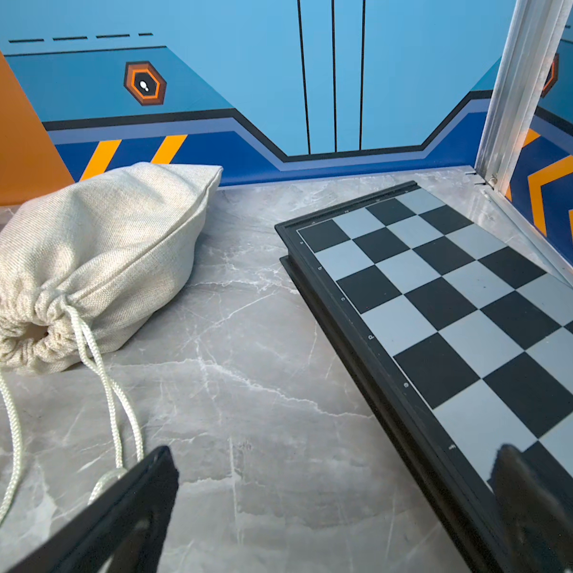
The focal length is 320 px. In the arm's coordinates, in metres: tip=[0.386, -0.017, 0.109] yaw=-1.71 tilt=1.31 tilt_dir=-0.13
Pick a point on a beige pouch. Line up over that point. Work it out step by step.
Beige pouch: at (90, 259)
Spot straight below the gripper: (340, 547)
Offset right in the image ≈ -0.162 m
Offset up in the image ≈ 0.128 m
Image right, in the arm's axes = (cos(yaw), sin(yaw)) = (cos(-1.71), sin(-1.71)) = (-0.139, -0.990)
Image up, in the arm's axes = (-sin(yaw), cos(yaw)) = (0.990, -0.139)
Move = offset right * image right + offset up * image up = -0.162 * (-0.139, -0.990) + 0.128 * (0.990, -0.139) = (0.149, 0.143) m
New position = tip + move = (0.386, -0.017) + (0.149, 0.143) = (0.535, 0.126) m
Distance to move = sqrt(0.149^2 + 0.143^2) = 0.207 m
Lined up before moving (within 0.02 m)? 0.207 >= 0.02, so no
